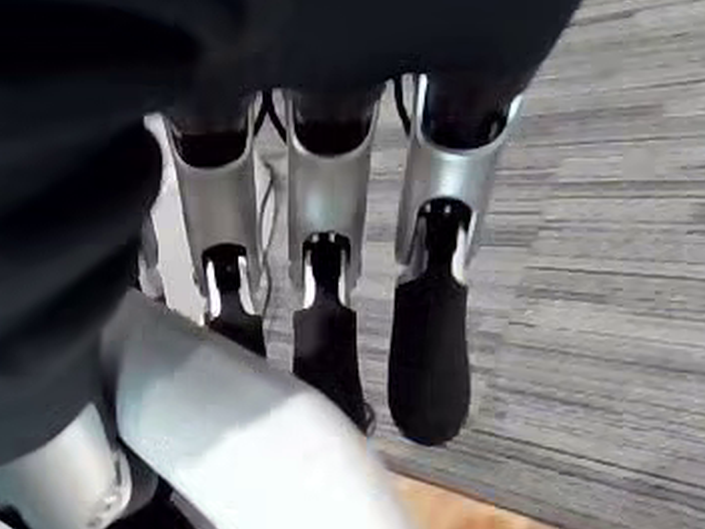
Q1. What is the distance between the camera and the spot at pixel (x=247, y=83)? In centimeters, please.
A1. 7.9 cm

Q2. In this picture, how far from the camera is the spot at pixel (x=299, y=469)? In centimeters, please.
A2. 9.3 cm

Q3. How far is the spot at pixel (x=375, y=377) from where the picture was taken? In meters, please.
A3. 0.662 m

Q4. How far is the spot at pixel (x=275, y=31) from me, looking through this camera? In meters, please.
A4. 0.070 m

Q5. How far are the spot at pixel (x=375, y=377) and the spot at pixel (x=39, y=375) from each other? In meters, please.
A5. 0.606 m

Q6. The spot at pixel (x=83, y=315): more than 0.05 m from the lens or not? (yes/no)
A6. yes

